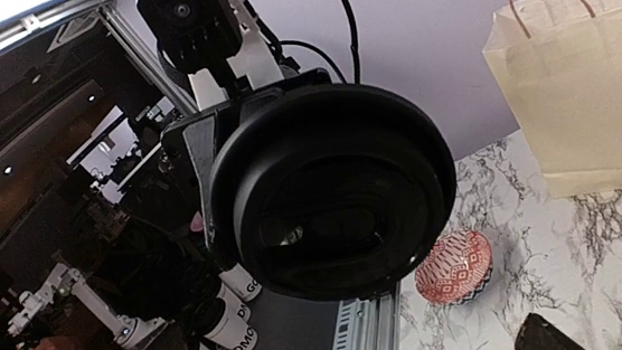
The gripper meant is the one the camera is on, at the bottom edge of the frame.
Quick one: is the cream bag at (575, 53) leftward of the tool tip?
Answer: No.
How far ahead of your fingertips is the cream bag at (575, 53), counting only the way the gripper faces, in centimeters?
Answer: 30.5
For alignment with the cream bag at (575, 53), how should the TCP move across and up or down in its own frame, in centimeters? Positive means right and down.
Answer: [24.4, -2.7]
